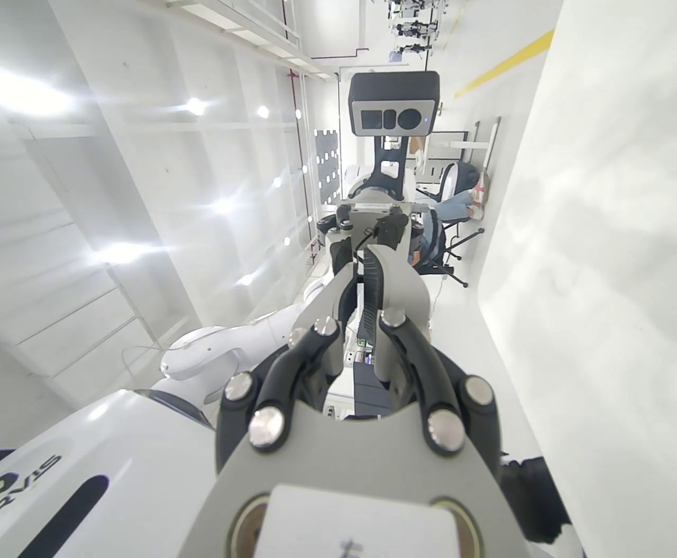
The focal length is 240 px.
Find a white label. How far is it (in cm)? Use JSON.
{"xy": [307, 522], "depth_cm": 4.5}
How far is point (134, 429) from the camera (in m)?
0.302
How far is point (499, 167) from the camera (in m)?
2.107
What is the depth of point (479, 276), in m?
2.349
